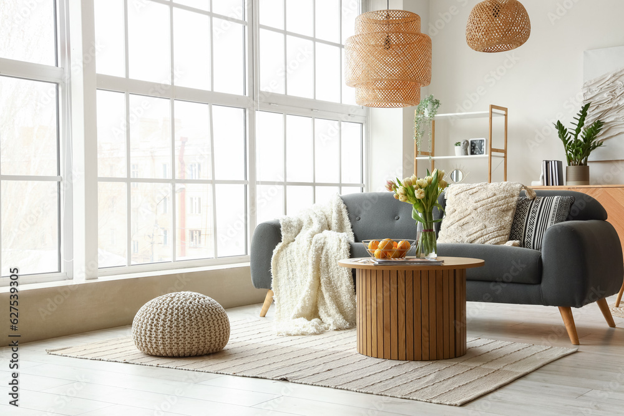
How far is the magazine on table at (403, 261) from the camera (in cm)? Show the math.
Opposite edges: (372, 261), (443, 261)
Real span ≈ 33.6 cm
Span in the image = 443 − 372 = 71 px
Focal length ≈ 630 px
Distance = focal length × real span / span in the image = 630 × 33.6 / 71 = 298.1 cm
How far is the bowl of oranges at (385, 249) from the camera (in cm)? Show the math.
Opposite edges: (362, 243), (415, 243)
Real span ≈ 25.8 cm
Span in the image = 415 − 362 = 53 px
Distance = focal length × real span / span in the image = 630 × 25.8 / 53 = 306.7 cm
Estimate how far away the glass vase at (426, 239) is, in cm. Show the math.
Opposite edges: (430, 223), (428, 258)
Real span ≈ 17.9 cm
Span in the image = √((430 − 428)² + (258 − 223)²) = 35 px
Distance = focal length × real span / span in the image = 630 × 17.9 / 35 = 322.2 cm
